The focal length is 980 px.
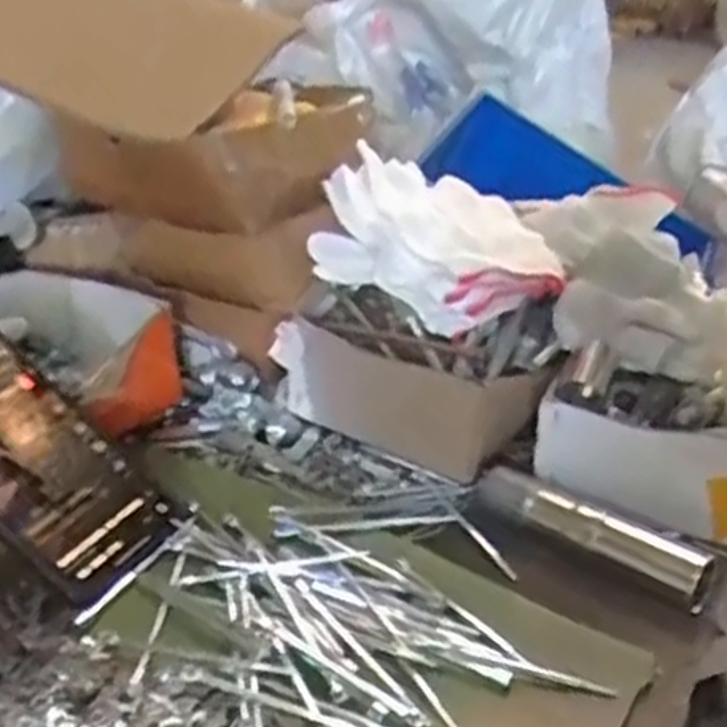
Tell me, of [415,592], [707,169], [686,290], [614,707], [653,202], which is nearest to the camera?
[614,707]

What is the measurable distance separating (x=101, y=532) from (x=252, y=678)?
0.370ft

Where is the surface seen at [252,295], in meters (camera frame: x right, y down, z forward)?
(-0.070, -0.043, 0.626)

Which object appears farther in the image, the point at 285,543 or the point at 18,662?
the point at 285,543

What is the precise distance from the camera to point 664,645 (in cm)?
42.8

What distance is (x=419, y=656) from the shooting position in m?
0.41

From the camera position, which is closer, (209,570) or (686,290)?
(209,570)

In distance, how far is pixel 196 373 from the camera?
0.64 metres

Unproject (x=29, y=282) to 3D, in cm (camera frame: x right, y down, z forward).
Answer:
(-21.0, -5.1, 63.6)

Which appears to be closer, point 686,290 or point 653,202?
point 686,290

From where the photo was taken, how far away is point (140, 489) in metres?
0.50

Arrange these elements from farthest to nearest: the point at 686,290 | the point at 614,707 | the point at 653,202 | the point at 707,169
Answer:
the point at 707,169 > the point at 653,202 > the point at 686,290 > the point at 614,707

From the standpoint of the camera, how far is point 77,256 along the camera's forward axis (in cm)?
69.1

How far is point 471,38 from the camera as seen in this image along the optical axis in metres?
1.68

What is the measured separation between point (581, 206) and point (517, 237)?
0.05 meters

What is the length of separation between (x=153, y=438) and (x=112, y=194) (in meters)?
0.15

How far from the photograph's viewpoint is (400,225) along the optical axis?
564 millimetres

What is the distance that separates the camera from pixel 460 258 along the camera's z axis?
0.53 metres

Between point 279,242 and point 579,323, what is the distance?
18.8cm

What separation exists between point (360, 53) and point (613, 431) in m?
1.32

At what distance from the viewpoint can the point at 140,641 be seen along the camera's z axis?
42.9 cm

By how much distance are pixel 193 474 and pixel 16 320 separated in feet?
0.60

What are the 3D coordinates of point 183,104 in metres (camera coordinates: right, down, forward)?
(-0.113, -0.163, 0.628)
